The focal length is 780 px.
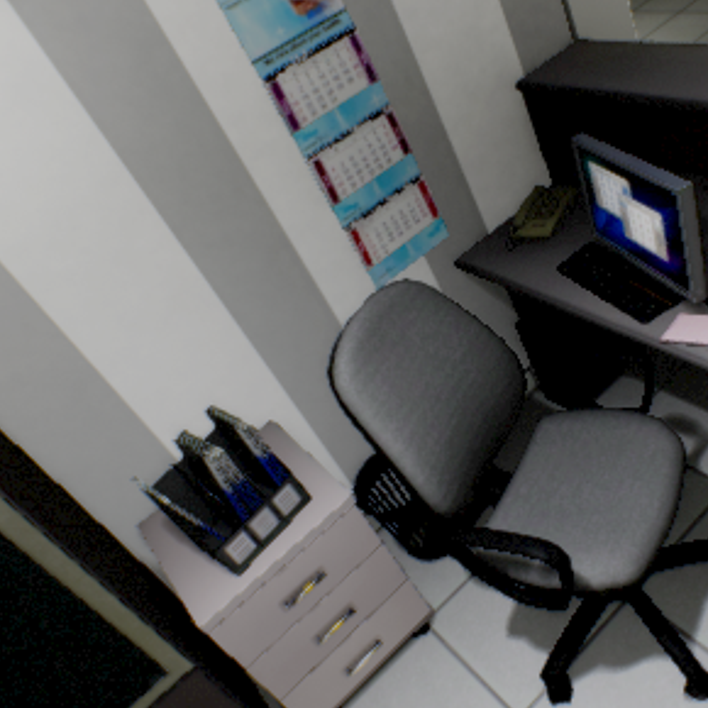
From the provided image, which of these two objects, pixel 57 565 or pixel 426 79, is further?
pixel 426 79

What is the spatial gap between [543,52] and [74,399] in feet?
6.34

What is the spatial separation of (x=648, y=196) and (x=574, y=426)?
682mm

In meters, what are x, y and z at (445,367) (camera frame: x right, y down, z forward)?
(0.25, 0.03, 2.03)

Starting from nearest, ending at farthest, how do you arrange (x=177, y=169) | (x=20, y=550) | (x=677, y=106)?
(x=20, y=550) → (x=677, y=106) → (x=177, y=169)

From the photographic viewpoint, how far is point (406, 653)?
8.59ft

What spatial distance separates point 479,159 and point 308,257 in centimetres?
73

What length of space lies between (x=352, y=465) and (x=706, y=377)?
1399 millimetres

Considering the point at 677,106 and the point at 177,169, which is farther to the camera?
the point at 177,169

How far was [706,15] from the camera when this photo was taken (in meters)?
5.35

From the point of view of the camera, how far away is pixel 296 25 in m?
2.31

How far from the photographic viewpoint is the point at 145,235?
7.64 feet

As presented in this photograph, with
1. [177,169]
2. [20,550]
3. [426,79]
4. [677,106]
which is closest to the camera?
[20,550]

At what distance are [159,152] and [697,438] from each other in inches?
78.5

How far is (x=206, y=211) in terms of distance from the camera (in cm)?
238

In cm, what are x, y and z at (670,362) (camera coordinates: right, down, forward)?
(130, 3, 300)

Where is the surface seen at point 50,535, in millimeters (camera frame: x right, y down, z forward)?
(-639, 396, 1901)

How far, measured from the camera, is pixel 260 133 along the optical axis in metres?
2.38

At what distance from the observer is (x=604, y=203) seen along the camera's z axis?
219cm

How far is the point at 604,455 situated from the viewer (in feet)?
6.75

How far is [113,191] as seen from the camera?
7.39ft

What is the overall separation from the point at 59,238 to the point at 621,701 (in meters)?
1.99

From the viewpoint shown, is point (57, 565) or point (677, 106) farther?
point (677, 106)
